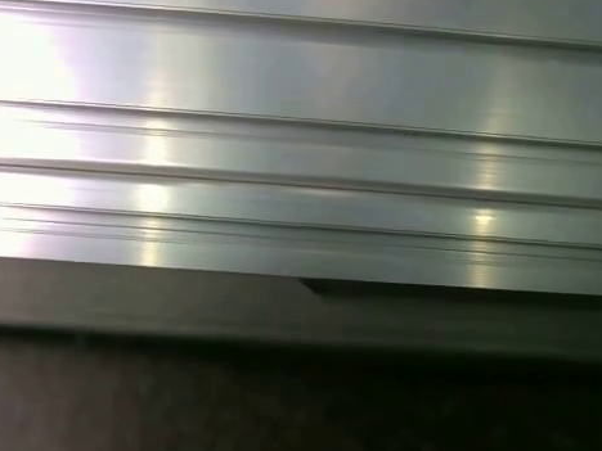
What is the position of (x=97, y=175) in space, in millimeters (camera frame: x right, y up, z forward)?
(-87, 21, 218)

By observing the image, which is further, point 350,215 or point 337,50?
point 350,215

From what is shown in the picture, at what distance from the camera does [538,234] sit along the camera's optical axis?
23.1 centimetres

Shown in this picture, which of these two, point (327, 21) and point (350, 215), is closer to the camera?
point (327, 21)

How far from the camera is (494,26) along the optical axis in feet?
0.656

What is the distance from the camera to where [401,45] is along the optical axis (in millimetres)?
201

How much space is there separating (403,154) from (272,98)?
0.191 feet

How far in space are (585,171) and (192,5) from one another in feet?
0.572

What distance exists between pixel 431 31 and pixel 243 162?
0.295ft

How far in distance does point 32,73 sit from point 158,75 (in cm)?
5.0

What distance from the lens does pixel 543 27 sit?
0.656 ft

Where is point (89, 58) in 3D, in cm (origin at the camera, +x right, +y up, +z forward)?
(-8.3, 6.6, 20.1)

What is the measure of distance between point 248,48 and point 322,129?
42 millimetres

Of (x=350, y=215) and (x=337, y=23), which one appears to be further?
(x=350, y=215)

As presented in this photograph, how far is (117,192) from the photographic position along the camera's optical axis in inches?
8.69

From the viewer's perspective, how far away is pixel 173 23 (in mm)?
200

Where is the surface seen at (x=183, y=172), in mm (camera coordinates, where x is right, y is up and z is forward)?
(-50, 22, 216)

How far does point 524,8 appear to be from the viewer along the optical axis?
200 mm

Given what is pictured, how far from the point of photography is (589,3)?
0.200 m

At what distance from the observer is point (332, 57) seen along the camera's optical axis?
0.201 m

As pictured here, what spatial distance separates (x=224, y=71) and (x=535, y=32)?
122 millimetres
